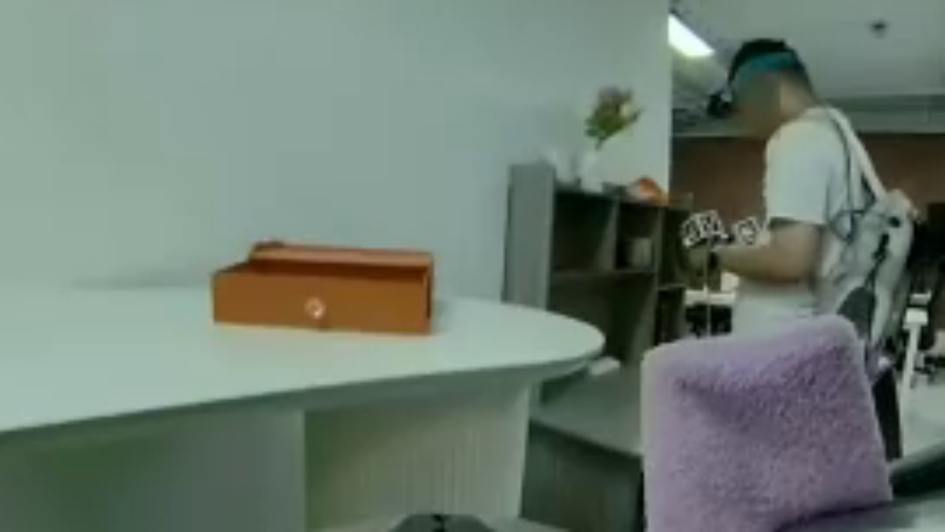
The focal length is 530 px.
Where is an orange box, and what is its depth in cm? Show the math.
Location: (323, 288)
Endpoints: (211, 281), (431, 294)
Apparent size = sqrt((431 - 211)^2 + (294 - 281)^2) = 220 px
Physical size ≈ 24.0 cm
Distance = focal length * physical size / apparent size = 530 * 24.0 / 220 = 57.8 cm
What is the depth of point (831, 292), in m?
1.07
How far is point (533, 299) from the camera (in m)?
1.27
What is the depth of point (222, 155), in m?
0.84
